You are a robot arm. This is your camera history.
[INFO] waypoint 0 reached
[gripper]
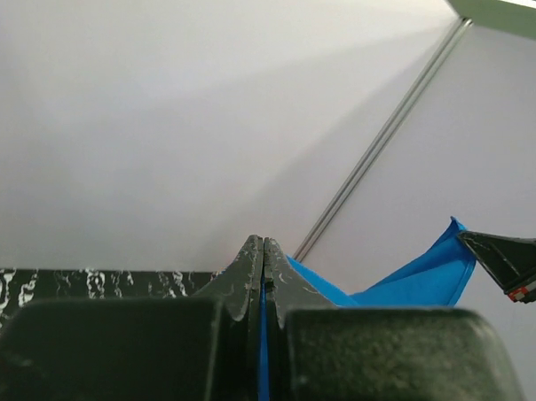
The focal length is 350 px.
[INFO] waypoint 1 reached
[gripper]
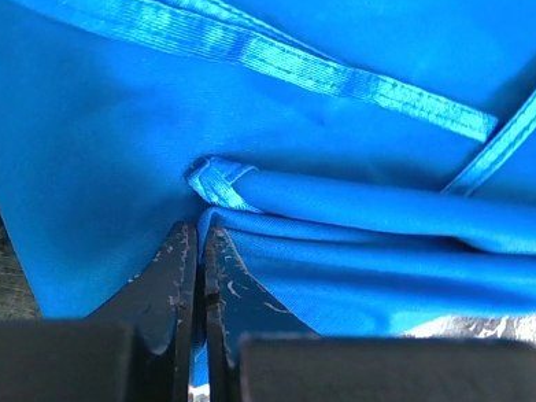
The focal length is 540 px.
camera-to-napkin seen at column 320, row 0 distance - 5.6in
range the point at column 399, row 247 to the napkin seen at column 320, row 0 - 3.2in
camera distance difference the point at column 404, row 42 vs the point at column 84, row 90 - 1.5in
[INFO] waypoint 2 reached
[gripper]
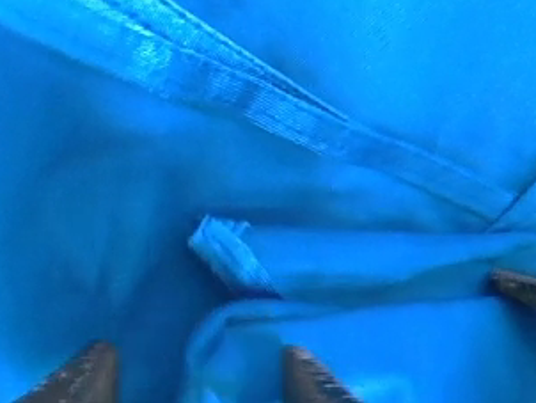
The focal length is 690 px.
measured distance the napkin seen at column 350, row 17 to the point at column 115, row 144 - 2.4in
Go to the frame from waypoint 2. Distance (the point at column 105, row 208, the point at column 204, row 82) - 1.3in
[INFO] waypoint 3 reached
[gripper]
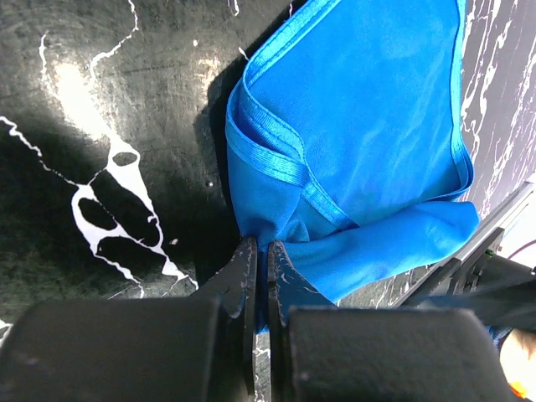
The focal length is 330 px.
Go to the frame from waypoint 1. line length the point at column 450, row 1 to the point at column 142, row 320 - 5.3in
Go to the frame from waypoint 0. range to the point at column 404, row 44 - 33.4in
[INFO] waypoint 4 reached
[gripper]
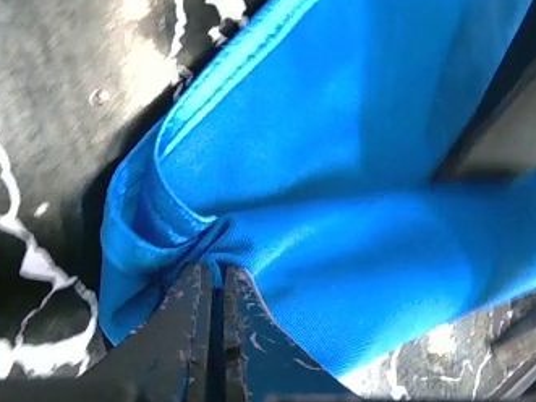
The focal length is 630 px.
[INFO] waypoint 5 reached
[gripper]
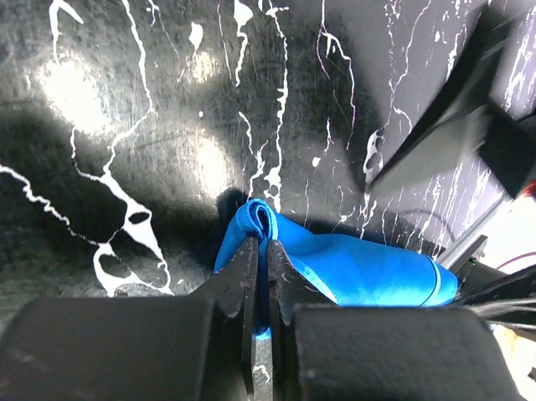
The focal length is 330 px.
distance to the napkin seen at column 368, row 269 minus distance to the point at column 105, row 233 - 3.2in
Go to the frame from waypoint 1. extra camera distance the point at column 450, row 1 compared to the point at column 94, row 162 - 1.3in
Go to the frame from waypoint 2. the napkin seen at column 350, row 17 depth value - 6.4in
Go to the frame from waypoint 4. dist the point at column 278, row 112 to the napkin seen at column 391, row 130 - 1.7in
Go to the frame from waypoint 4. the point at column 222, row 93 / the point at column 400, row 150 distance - 2.7in
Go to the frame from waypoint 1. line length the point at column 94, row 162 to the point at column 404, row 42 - 3.8in
